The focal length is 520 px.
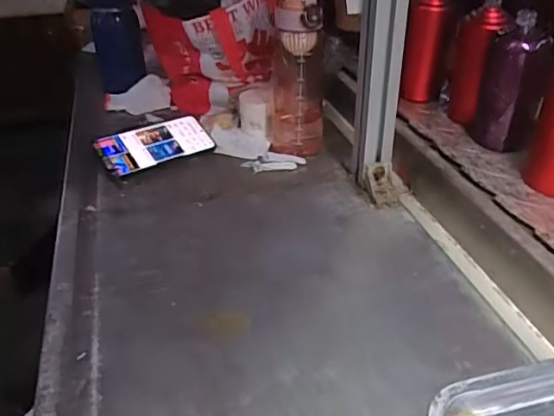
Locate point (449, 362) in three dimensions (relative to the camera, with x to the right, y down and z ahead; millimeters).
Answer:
(155, 139, 465)

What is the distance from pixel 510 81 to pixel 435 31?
201 millimetres

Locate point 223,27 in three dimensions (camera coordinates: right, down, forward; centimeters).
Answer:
(-8.3, -28.5, 82.1)

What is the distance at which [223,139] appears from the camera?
2.640 feet

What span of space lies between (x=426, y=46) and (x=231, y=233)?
1.629 feet

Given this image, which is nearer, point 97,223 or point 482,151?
point 97,223

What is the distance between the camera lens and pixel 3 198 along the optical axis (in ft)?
5.309

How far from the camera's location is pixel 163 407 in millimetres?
423

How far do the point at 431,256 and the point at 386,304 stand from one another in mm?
94

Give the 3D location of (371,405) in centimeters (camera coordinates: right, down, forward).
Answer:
(7.8, 16.2, 43.0)

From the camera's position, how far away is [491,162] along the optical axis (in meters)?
0.714

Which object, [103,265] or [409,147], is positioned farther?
[409,147]

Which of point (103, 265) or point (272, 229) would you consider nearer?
point (103, 265)

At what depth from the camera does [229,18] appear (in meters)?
0.790

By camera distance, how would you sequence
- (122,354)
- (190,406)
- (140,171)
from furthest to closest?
(140,171) > (122,354) > (190,406)

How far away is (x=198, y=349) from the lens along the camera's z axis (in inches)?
18.74

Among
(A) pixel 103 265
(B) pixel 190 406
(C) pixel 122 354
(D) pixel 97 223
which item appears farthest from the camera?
(D) pixel 97 223

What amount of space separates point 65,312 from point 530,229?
1.627 feet

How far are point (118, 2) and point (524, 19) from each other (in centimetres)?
63.0

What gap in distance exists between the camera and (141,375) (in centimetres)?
45.0

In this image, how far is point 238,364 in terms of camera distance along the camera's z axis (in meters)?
0.460

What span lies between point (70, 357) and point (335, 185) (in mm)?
389

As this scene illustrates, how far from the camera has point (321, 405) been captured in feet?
1.404
